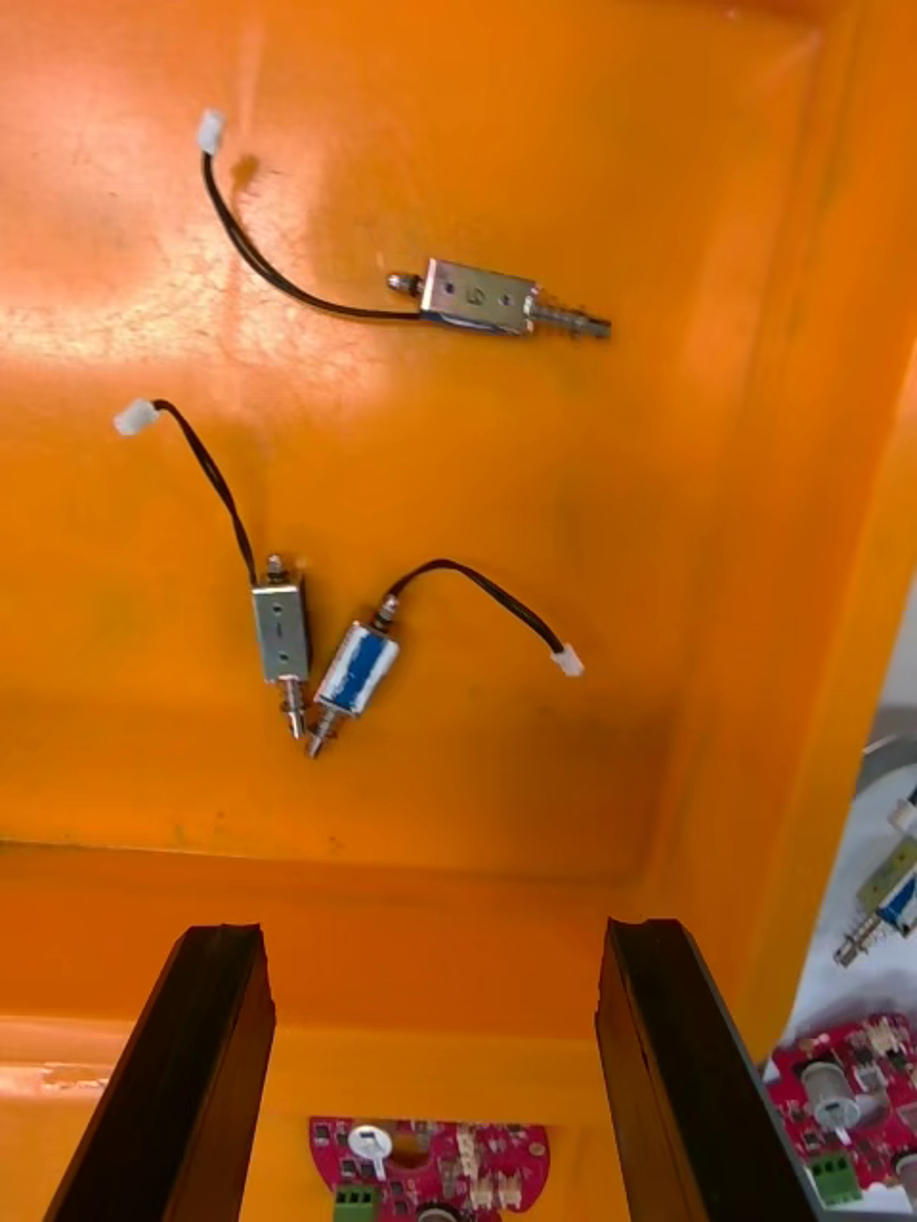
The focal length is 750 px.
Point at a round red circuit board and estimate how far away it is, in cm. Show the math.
Location: (430, 1163)
Edge pixels: (316, 1168), (549, 1175)
Span in pixels = sqrt((549 - 316)^2 + (1175 - 1168)^2) = 233 px
Actual span: about 9.0 cm
Distance = focal length * actual span / span in pixels = 750 * 9.0 / 233 = 29.0 cm
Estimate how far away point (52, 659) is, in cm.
23.2
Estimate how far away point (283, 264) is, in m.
0.207
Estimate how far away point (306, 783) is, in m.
0.249
